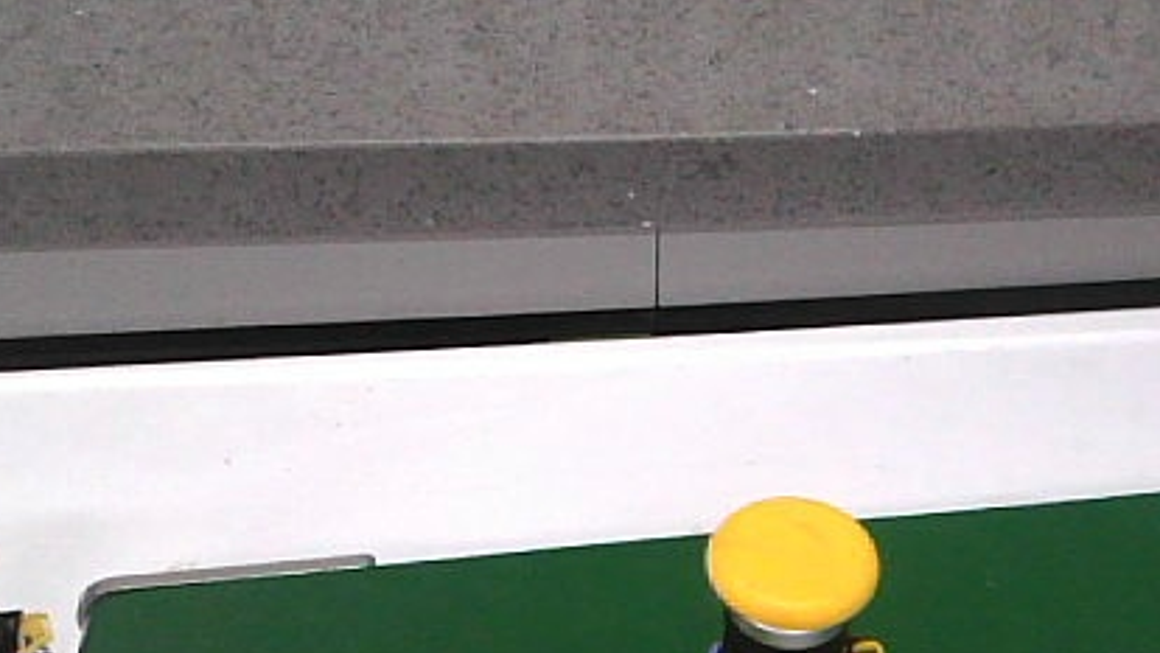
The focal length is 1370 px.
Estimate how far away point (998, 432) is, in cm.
54.8
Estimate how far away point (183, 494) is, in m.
0.503
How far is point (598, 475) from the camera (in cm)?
52.1
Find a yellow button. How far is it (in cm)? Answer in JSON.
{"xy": [788, 564], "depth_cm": 30.4}
